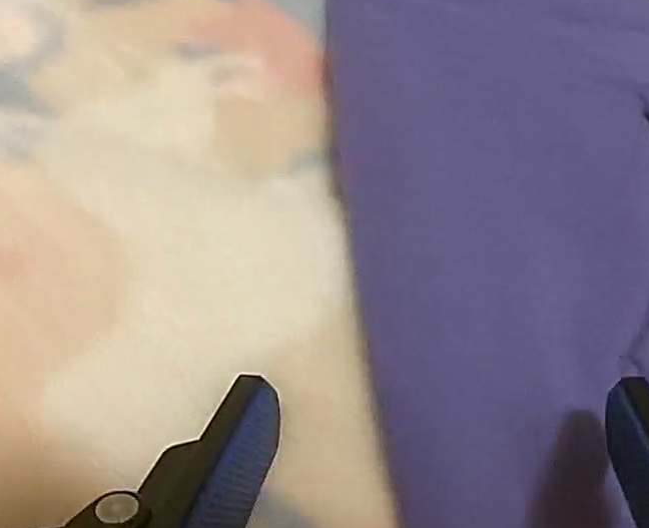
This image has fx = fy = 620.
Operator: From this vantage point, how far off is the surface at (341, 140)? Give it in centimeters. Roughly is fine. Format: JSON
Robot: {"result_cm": 20}
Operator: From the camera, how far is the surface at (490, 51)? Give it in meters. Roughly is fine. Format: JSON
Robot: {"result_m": 0.24}
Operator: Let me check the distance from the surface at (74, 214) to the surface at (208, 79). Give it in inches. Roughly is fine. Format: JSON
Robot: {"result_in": 3}
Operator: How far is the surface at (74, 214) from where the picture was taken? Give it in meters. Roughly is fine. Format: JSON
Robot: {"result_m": 0.18}
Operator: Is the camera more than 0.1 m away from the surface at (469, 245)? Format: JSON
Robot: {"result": true}
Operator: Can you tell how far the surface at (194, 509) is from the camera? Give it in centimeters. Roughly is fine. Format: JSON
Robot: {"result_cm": 9}
